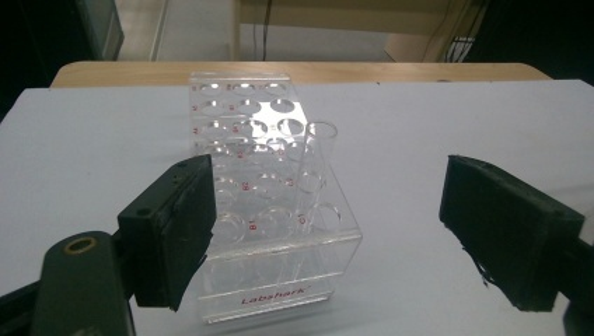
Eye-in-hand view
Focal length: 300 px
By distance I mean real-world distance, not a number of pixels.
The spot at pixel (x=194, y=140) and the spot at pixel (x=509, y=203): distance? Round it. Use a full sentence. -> The vector from the spot at pixel (x=194, y=140) to the spot at pixel (x=509, y=203) has a length of 16 centimetres.
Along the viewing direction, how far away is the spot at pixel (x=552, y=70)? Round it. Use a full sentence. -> From where the picture was taken, the spot at pixel (x=552, y=70) is about 108 centimetres away.
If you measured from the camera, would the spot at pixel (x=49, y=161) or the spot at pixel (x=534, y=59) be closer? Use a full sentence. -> From the camera's viewpoint, the closer of the spot at pixel (x=49, y=161) and the spot at pixel (x=534, y=59) is the spot at pixel (x=49, y=161).
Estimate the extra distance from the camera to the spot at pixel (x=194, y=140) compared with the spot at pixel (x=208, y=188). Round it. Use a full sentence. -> Seen from the camera, the spot at pixel (x=194, y=140) lies further off than the spot at pixel (x=208, y=188) by about 9 centimetres.
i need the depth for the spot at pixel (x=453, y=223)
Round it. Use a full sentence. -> The spot at pixel (x=453, y=223) lies at roughly 9 centimetres from the camera.
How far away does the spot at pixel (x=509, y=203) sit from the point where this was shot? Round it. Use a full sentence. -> The spot at pixel (x=509, y=203) has a depth from the camera of 7 centimetres.
